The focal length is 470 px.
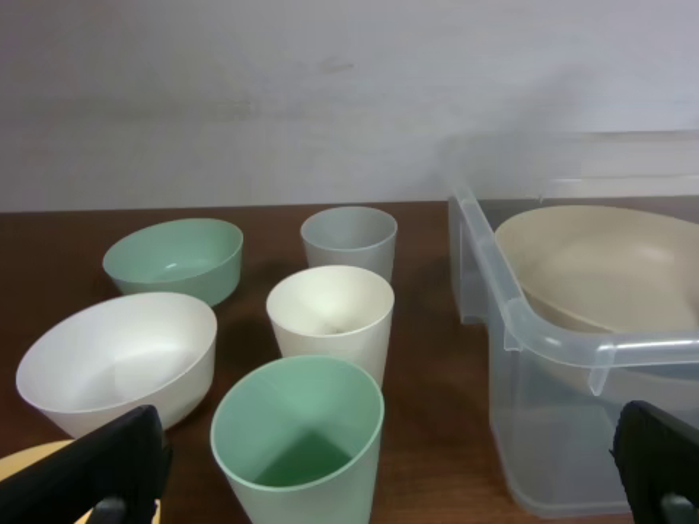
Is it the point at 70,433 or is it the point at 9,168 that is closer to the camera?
the point at 70,433

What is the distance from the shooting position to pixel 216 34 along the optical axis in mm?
539

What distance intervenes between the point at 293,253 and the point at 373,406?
0.31 metres

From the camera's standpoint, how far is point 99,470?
0.258ft

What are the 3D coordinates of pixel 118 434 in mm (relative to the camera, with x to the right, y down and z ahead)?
(-39, 29, 84)

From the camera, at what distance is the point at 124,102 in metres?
0.58

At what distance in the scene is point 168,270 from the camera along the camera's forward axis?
0.49 meters

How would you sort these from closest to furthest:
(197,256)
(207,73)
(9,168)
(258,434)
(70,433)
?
(258,434), (70,433), (197,256), (207,73), (9,168)

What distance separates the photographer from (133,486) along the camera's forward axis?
0.09 m

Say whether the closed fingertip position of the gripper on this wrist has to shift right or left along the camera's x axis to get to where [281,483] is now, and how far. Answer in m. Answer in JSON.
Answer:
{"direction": "left", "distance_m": 0.046}

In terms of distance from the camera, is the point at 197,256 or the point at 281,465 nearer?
the point at 281,465

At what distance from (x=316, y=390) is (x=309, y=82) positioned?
16.11 inches

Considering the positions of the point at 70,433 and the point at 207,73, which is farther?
the point at 207,73

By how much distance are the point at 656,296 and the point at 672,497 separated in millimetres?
353

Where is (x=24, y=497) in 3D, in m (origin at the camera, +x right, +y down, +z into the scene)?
(-0.042, 0.031, 0.065)

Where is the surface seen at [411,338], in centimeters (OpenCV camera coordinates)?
(5.2, 6.3, 38.7)

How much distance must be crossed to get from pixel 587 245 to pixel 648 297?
0.216 ft

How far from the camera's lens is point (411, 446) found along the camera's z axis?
0.30 meters

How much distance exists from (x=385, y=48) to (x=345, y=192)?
18.2 centimetres

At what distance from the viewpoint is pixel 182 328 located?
1.229ft

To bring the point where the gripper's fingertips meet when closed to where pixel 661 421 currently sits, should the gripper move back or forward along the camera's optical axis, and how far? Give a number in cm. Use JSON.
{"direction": "back", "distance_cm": 1.8}

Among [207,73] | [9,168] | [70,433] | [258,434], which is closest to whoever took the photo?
[258,434]

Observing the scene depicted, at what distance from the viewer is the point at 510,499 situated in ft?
0.85

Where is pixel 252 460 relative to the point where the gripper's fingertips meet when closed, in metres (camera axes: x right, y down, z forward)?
(-0.057, 0.067, 0.149)

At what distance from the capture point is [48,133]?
0.61m

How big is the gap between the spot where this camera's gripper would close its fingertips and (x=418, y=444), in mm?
222

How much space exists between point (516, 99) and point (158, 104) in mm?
425
